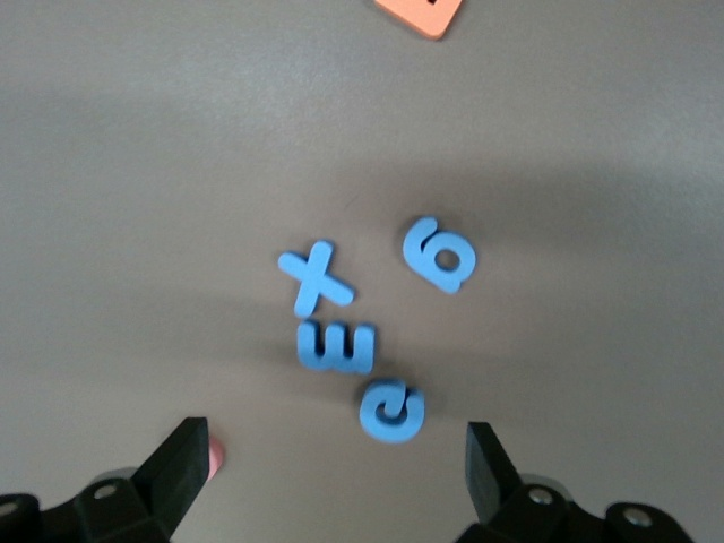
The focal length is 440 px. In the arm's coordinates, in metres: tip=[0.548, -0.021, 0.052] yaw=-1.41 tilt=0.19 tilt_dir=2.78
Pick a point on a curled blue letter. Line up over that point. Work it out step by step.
Curled blue letter: pixel (393, 407)
Spot straight below the gripper: (354, 377)
Offset right in the picture ≈ 0.019 m
Offset up in the picture ≈ -0.016 m
Picture right, in the arm's axes = (cos(yaw), sin(yaw)) = (cos(-1.41), sin(-1.41)) = (0.160, -0.987)
Picture up, in the arm's axes = (-sin(yaw), cos(yaw)) = (0.987, 0.160)
Move = offset right × picture right + offset up × picture up = 0.019 × (0.160, -0.987) + (-0.016) × (0.987, 0.160) = (-0.013, -0.021) m
New position = tip + move = (0.548, -0.021) + (-0.013, -0.021) = (0.535, -0.042) m
Distance to move = √((-0.013)² + (-0.021)²) = 0.025 m
Lined up to begin with (within 0.02 m)? 0.025 ≥ 0.02, so no
